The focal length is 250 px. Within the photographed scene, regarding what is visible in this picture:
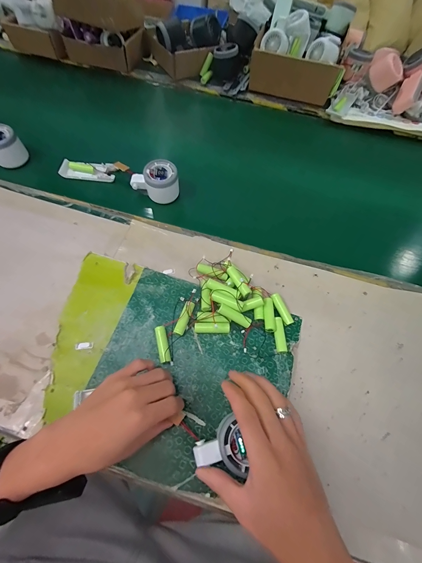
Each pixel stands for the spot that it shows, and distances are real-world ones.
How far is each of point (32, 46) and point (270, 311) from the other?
96.8cm

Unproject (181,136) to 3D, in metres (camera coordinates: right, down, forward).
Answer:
(-0.093, -0.463, 0.816)

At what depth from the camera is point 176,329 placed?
0.35 metres

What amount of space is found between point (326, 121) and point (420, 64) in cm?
22.6

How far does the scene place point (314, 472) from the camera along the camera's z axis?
0.23 meters

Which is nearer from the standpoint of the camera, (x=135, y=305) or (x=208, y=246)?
(x=135, y=305)

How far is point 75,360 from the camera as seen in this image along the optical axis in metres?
0.34

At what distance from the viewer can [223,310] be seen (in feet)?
1.14

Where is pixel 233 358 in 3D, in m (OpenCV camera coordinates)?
(0.031, 0.106, 0.349)

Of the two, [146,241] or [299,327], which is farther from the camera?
[146,241]

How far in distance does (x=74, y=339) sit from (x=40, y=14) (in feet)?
2.52

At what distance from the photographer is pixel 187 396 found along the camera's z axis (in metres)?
0.33

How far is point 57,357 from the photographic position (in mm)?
339

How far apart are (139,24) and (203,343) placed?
0.78 m

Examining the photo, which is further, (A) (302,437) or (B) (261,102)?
(B) (261,102)

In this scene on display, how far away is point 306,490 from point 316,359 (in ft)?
0.56

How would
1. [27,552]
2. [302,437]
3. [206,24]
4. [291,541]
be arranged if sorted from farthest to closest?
1. [206,24]
2. [27,552]
3. [302,437]
4. [291,541]

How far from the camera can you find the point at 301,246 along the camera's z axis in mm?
742

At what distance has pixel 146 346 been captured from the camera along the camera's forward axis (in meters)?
0.35

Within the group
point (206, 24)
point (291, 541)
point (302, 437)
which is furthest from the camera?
point (206, 24)

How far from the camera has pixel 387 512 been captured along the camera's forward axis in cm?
28.4

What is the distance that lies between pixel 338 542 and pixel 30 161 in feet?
2.34

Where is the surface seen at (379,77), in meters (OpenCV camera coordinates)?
(0.373, -0.452, 0.563)
